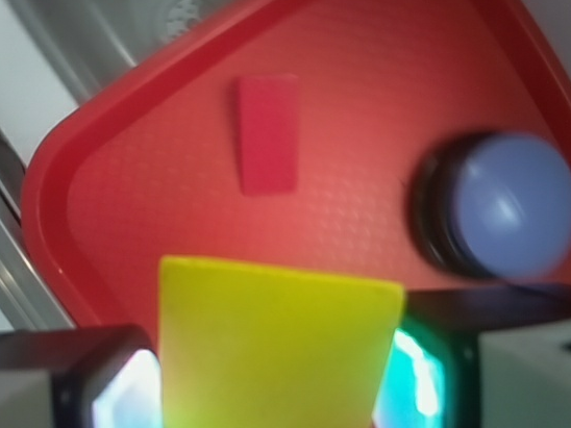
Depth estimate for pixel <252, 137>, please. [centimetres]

17.8 cm

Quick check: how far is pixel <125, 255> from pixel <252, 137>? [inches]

3.6 in

